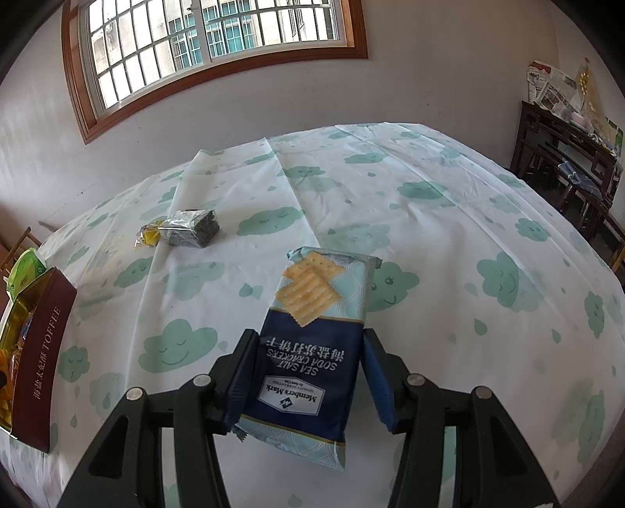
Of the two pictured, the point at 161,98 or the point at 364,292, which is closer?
the point at 364,292

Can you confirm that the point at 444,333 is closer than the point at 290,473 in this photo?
No

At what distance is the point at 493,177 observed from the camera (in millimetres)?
280

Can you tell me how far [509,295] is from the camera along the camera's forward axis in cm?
14.5

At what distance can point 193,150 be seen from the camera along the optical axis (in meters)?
0.995

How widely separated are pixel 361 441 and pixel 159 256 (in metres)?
0.254

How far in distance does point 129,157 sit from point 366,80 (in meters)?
1.288

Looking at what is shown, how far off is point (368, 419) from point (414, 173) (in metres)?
0.309

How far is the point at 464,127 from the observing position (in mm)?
1130

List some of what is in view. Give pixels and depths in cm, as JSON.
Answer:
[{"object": "cloud-print tabletop", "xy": [449, 235], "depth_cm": 20.0}]

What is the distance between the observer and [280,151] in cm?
40.2

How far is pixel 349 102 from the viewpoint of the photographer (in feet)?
3.244

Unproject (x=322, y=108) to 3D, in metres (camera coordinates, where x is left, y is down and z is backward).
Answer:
(-0.072, -0.803, -0.993)

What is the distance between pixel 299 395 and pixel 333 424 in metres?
0.020

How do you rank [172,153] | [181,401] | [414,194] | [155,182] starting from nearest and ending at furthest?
[181,401] < [414,194] < [155,182] < [172,153]

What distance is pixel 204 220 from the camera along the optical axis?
0.226 metres

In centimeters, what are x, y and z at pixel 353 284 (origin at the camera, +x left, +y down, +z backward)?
(-2.5, 0.8, -13.1)

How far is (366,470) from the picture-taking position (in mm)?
89
